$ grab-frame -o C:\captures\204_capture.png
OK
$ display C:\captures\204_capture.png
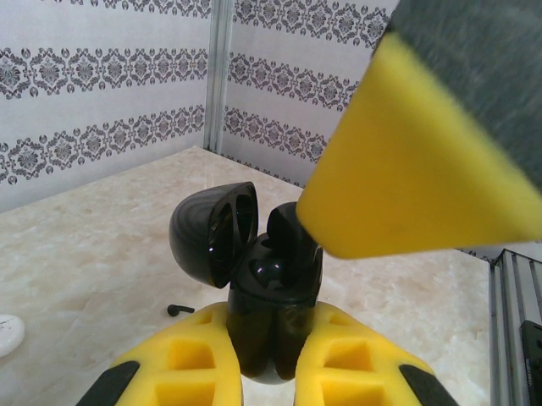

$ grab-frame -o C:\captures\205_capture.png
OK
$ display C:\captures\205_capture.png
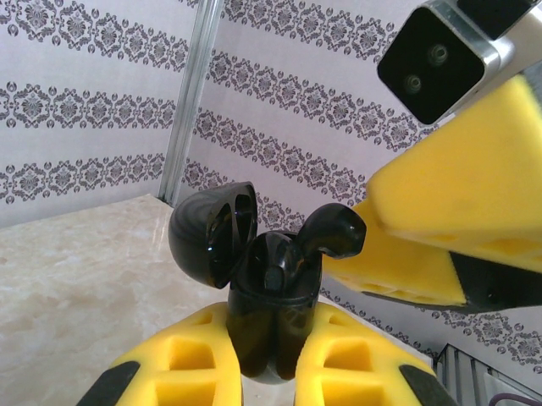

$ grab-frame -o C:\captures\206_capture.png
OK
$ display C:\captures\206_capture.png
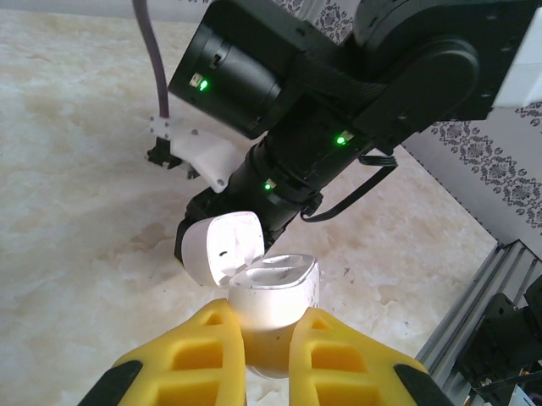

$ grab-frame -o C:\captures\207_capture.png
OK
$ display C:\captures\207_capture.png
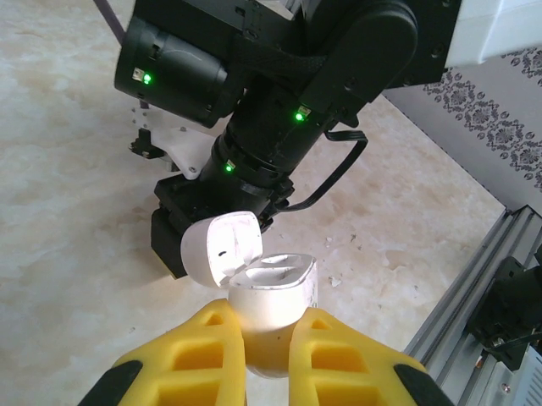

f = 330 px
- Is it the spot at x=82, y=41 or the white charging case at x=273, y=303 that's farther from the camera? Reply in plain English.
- Of the spot at x=82, y=41 and the white charging case at x=273, y=303, the one with the larger depth is the spot at x=82, y=41.
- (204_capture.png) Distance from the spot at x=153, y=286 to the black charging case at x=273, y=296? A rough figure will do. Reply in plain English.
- In the real scene, the black charging case at x=273, y=296 and the spot at x=153, y=286 are separated by 16 in, point to point.
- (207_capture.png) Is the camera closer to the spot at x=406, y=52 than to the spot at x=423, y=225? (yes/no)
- yes
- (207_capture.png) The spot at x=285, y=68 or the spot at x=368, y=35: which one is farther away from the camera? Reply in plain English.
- From the camera's viewpoint, the farther of the spot at x=285, y=68 and the spot at x=368, y=35 is the spot at x=285, y=68.
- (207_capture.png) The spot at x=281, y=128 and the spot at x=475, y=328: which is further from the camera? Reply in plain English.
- Comparing the spot at x=475, y=328 and the spot at x=281, y=128, the more distant object is the spot at x=475, y=328.
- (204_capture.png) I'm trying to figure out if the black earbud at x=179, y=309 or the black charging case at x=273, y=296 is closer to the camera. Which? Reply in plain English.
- Out of the black earbud at x=179, y=309 and the black charging case at x=273, y=296, closest to the camera is the black charging case.
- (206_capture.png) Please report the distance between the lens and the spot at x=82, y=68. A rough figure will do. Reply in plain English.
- The estimated depth of the spot at x=82, y=68 from the camera is 18 in.
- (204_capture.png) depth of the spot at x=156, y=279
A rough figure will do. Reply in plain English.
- The spot at x=156, y=279 appears at a camera distance of 18 in.
